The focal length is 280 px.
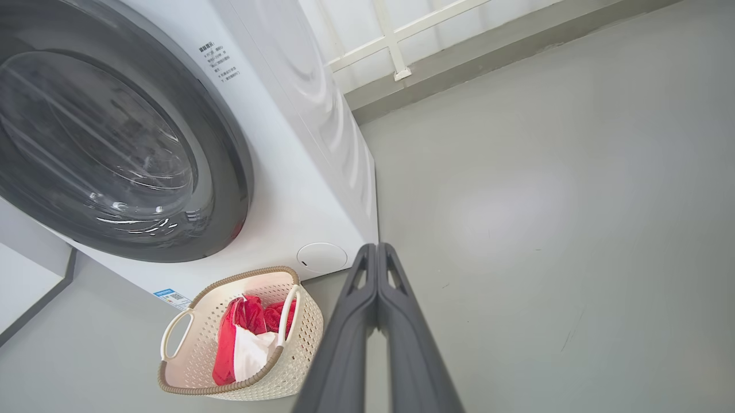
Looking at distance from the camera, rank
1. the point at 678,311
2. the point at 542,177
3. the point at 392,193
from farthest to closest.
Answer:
the point at 392,193 > the point at 542,177 > the point at 678,311

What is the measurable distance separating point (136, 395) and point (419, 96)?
1.352 meters

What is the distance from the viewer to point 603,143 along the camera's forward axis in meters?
0.638

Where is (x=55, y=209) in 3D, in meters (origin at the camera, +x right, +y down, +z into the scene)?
(-0.584, -0.039, 0.504)

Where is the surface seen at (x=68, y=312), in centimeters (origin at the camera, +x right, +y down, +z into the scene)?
(-136.7, 38.2, 123.0)

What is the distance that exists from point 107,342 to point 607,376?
133.6 cm

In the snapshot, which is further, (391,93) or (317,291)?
(391,93)

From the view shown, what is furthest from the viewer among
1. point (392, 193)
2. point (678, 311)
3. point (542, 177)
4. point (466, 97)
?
point (466, 97)

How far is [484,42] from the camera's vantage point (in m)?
1.119

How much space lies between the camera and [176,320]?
1.904 feet

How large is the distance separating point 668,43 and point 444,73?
2.246 feet

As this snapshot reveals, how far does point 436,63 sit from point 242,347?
124.8cm

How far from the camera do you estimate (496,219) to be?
61.9cm

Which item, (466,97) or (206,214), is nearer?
(206,214)

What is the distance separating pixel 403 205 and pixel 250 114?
1.554 feet

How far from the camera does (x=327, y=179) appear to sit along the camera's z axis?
49.2 centimetres

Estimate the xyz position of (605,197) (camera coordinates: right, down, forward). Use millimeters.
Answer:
(474, -64, 545)

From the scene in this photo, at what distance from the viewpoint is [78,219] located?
0.519 metres

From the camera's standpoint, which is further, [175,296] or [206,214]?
[175,296]

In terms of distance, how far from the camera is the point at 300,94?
0.485 meters

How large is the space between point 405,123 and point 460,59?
0.340 metres

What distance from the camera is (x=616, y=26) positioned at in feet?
3.147

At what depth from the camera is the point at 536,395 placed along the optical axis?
1.250 feet
